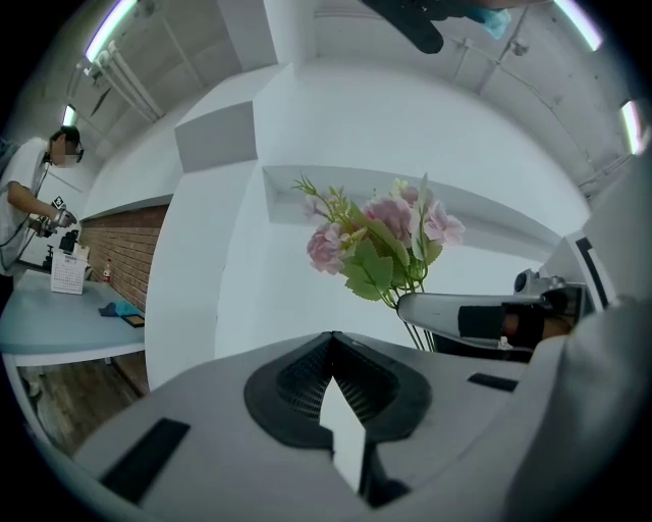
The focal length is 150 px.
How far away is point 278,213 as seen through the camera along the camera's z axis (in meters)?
0.594

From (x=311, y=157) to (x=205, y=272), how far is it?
18.93 inches

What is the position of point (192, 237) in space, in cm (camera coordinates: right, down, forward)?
(-42.6, -7.1, 38.9)

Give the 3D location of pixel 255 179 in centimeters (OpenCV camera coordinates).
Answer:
(-23.8, -26.3, 44.6)

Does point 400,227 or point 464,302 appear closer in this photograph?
point 464,302

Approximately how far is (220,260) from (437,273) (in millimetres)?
728

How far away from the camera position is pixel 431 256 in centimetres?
12.7

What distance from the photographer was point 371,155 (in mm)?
446

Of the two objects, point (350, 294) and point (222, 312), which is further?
point (350, 294)

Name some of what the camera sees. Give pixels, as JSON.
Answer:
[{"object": "white T-shirt", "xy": [25, 163]}]

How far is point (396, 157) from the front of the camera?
1.446 feet

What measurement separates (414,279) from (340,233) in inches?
3.08

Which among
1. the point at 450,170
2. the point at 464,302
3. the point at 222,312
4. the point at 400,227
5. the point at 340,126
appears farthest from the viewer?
the point at 340,126

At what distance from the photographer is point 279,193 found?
0.610 m

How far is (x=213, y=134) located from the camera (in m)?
0.377

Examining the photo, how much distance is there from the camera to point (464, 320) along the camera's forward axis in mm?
81

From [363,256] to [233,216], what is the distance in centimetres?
42.1

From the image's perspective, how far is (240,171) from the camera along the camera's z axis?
432 millimetres
